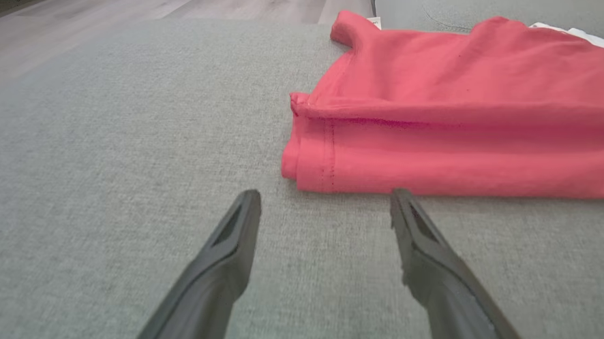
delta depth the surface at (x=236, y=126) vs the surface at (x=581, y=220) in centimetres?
6.3 cm
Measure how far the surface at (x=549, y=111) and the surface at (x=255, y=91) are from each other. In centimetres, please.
18.7 cm
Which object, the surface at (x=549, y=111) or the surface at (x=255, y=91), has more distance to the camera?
The surface at (x=255, y=91)
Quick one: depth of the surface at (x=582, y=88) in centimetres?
22.9 cm
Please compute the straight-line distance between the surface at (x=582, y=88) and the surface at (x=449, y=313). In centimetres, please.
25.5 cm
